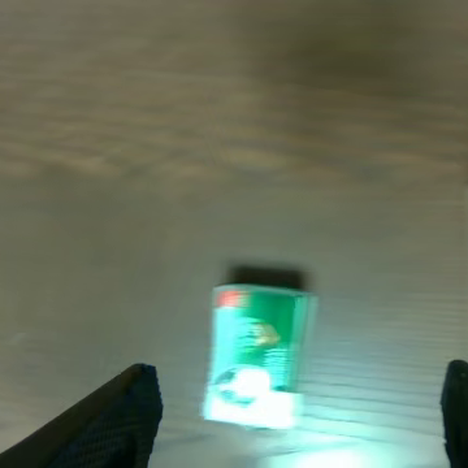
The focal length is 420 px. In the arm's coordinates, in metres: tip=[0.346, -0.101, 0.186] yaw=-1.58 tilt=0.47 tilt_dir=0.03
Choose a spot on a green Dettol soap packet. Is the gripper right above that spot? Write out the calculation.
Green Dettol soap packet: pixel (259, 313)
Where the gripper would land: (293, 293)
Gap right in the picture ≈ -0.021 m
Gap up in the picture ≈ -0.012 m
Picture right, in the arm's axes = (cos(yaw), sin(yaw)) = (cos(-1.58), sin(-1.58)) = (-0.009, -1.000)
Picture up, in the arm's axes = (-sin(yaw), cos(yaw)) = (1.000, -0.009)
Move = gap right × picture right + gap up × picture up = -0.021 × (-0.009, -1.000) + (-0.012) × (1.000, -0.009) = (-0.012, 0.021) m
Target = tip + move = (0.346, -0.101) + (-0.012, 0.021) = (0.334, -0.080) m
Length of the move = √((-0.012)² + 0.021²) = 0.024 m
Lined up (within 0.02 m)? 0.024 ≥ 0.02, so no
